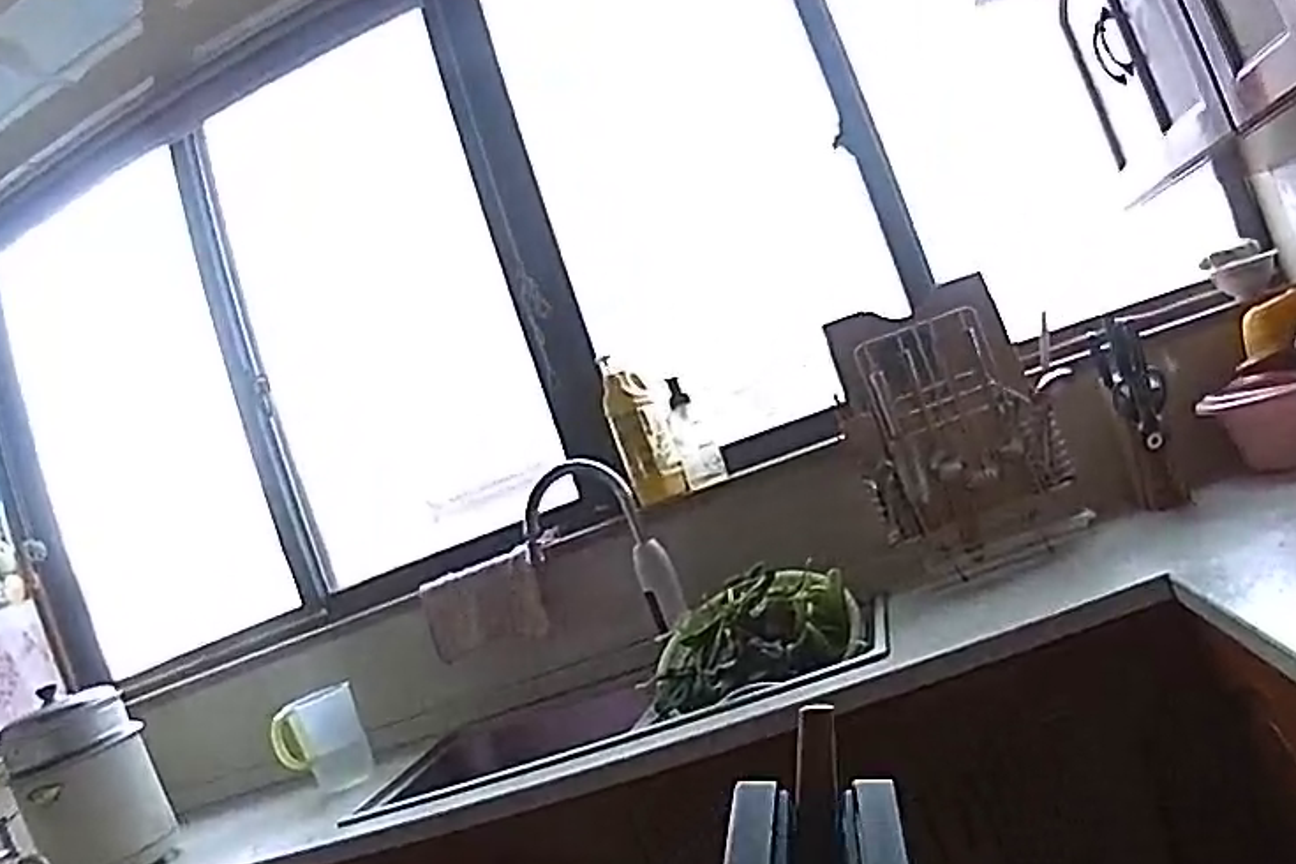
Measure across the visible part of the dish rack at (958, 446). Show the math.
True size ~ 29.2 cm
Edge pixels: (859, 468), (1039, 394)
Apparent size = sqrt((1039 - 859)**2 + (468 - 394)**2) = 195 px
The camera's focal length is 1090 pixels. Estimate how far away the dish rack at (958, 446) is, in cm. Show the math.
Depth = focal length * true size / apparent size = 1090 * 29.2 / 195 = 163.2 cm
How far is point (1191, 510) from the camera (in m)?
1.48
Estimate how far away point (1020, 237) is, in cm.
192.7
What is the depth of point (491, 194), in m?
1.98
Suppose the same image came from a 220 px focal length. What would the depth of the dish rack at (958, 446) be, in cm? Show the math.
Depth = focal length * true size / apparent size = 220 * 29.2 / 195 = 32.9 cm
